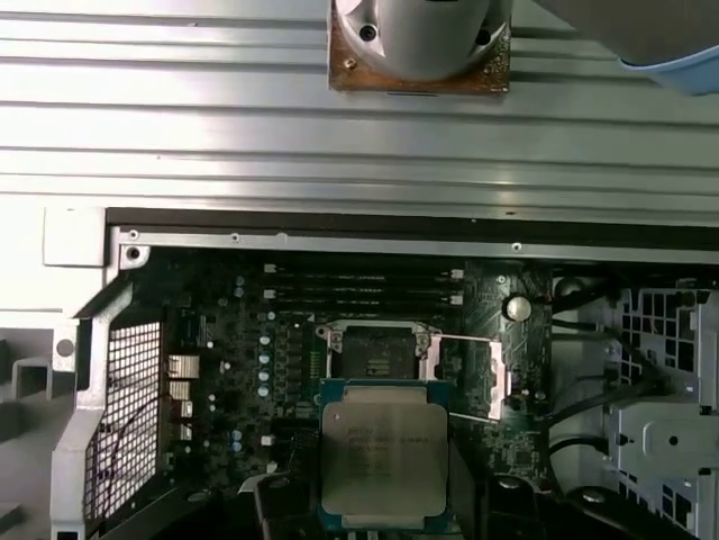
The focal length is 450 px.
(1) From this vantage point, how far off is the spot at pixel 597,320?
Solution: 384 mm.
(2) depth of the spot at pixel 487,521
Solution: 99 mm.
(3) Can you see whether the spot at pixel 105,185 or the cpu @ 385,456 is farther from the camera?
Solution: The spot at pixel 105,185.
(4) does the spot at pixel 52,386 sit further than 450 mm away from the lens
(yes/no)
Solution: No.
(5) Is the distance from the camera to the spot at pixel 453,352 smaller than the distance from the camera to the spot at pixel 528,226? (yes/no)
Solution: No.
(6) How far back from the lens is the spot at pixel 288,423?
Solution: 359 mm.
